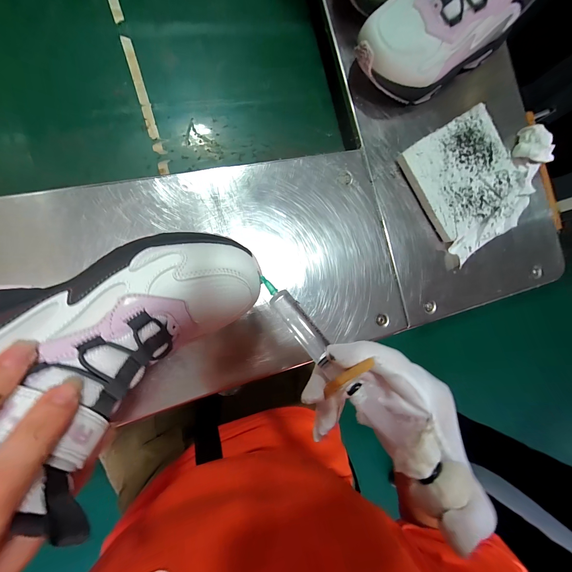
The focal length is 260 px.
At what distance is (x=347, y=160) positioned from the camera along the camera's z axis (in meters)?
0.325

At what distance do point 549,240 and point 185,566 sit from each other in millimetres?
570

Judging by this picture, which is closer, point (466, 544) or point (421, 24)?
point (466, 544)

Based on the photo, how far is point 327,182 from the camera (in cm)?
31.7

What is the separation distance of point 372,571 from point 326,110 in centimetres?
47.0

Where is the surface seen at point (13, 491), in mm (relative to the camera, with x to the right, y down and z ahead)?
(-103, 77, 99)

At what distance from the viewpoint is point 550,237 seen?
39.2 centimetres

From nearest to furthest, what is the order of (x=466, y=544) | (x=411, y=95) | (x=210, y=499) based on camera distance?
(x=466, y=544)
(x=210, y=499)
(x=411, y=95)

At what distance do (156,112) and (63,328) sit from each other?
0.282 metres

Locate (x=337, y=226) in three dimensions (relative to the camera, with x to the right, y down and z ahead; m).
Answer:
(0.062, -0.072, 0.316)

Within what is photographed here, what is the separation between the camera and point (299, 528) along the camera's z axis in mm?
187

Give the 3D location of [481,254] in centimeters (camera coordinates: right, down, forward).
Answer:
(27.3, -4.3, 36.5)

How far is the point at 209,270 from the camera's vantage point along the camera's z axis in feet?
0.598

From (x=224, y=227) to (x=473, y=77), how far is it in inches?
17.66

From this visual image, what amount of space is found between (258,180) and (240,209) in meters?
0.040

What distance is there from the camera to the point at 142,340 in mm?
167

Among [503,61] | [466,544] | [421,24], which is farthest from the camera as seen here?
[503,61]

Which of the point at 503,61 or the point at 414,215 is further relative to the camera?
the point at 503,61

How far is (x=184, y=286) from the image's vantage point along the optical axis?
17.8 cm

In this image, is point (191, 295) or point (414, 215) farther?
point (414, 215)

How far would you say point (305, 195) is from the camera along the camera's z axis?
1.015 feet

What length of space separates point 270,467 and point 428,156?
39.6 centimetres

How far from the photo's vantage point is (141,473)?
0.357 metres
